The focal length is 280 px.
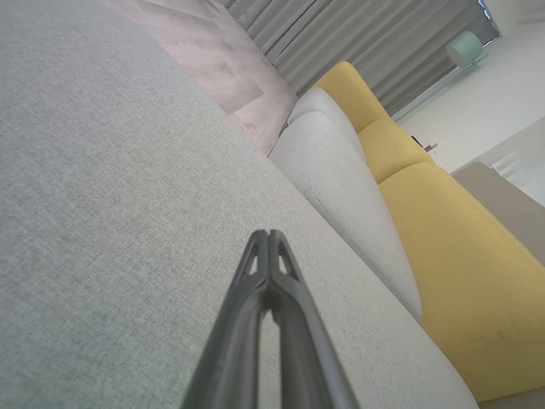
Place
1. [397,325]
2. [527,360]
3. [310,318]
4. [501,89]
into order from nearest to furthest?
1. [310,318]
2. [397,325]
3. [527,360]
4. [501,89]

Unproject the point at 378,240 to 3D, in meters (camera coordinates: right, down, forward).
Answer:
(0.285, 0.096, 0.750)

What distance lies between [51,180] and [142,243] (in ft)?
0.186

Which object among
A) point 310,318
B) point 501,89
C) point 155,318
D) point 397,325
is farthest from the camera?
point 501,89

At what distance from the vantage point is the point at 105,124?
0.630ft

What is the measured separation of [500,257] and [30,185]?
42.38 inches

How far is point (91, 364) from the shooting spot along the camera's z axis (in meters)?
0.110

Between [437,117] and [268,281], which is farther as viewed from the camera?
[437,117]

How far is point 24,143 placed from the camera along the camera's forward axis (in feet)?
0.461

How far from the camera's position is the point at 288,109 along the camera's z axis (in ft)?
8.479

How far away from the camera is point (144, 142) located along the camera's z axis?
211 millimetres

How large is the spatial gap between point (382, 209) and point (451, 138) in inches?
59.53

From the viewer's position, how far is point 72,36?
0.230 m

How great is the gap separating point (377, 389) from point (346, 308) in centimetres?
7.9

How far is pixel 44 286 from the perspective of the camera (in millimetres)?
113

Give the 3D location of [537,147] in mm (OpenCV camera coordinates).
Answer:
(1579, -341, 1635)

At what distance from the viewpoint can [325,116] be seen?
4.861 ft

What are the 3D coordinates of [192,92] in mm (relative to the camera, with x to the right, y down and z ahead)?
(-102, -142, 353)

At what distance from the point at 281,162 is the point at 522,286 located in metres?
0.745

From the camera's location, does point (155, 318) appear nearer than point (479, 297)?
Yes

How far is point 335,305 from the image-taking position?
0.285 metres

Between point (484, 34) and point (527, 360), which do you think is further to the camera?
point (484, 34)

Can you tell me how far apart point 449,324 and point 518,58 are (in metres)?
2.665
